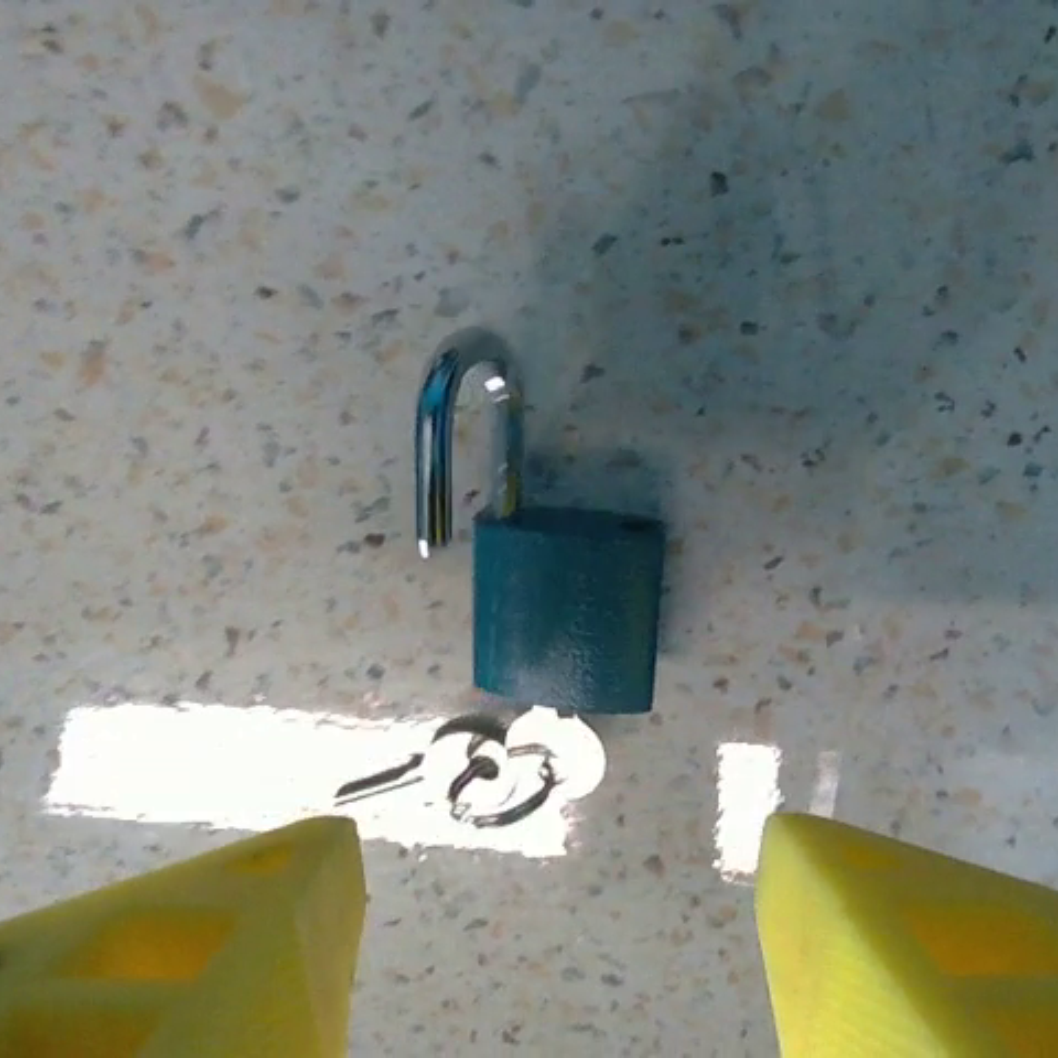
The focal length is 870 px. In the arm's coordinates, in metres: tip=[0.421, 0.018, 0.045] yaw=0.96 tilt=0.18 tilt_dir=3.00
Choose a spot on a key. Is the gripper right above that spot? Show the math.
Key: at (538, 761)
Where the gripper would land: (576, 710)
Gap right in the image ≈ -0.005 m
Gap up in the image ≈ -0.008 m
Image right, in the arm's axes = (cos(yaw), sin(yaw)) = (cos(0.96), sin(0.96)) = (0.574, 0.819)
Image up, in the arm's axes = (-sin(yaw), cos(yaw)) = (-0.819, 0.574)
Move = gap right · image right + gap up · image up = -0.005 · (0.574, 0.819) + (-0.008) · (-0.819, 0.574) = (0.004, -0.009) m
Target = tip + move = (0.421, 0.018) + (0.004, -0.009) = (0.425, 0.009) m
Length of the move = √(0.004² + (-0.009)²) = 0.010 m
Lined up (within 0.02 m)? 0.010 < 0.02, so yes
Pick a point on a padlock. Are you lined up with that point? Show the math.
Padlock: at (565, 611)
Where the gripper would land: (576, 710)
Gap right in the image ≈ -0.001 m
Gap up in the image ≈ 0.020 m
Image right, in the arm's axes = (cos(yaw), sin(yaw)) = (cos(0.96), sin(0.96)) = (0.574, 0.819)
Image up, in the arm's axes = (-sin(yaw), cos(yaw)) = (-0.819, 0.574)
Move = gap right · image right + gap up · image up = -0.001 · (0.574, 0.819) + 0.020 · (-0.819, 0.574) = (-0.017, 0.011) m
Target = tip + move = (0.421, 0.018) + (-0.017, 0.011) = (0.404, 0.029) m
Length of the move = √((-0.017)² + 0.011²) = 0.02025 m
Lined up (within 0.02 m)? 0.02025 ≥ 0.02, so no
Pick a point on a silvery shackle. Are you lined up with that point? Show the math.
Silvery shackle: at (435, 439)
Where the gripper would land: (576, 710)
Gap right in the image ≈ -0.016 m
Gap up in the image ≈ 0.041 m
Image right, in the arm's axes = (cos(yaw), sin(yaw)) = (cos(0.96), sin(0.96)) = (0.574, 0.819)
Image up, in the arm's axes = (-sin(yaw), cos(yaw)) = (-0.819, 0.574)
Move = gap right · image right + gap up · image up = -0.016 · (0.574, 0.819) + 0.041 · (-0.819, 0.574) = (-0.043, 0.010) m
Target = tip + move = (0.421, 0.018) + (-0.043, 0.010) = (0.378, 0.028) m
Length of the move = √((-0.043)² + 0.010²) = 0.044 m
Lined up (within 0.02 m)? 0.044 ≥ 0.02, so no
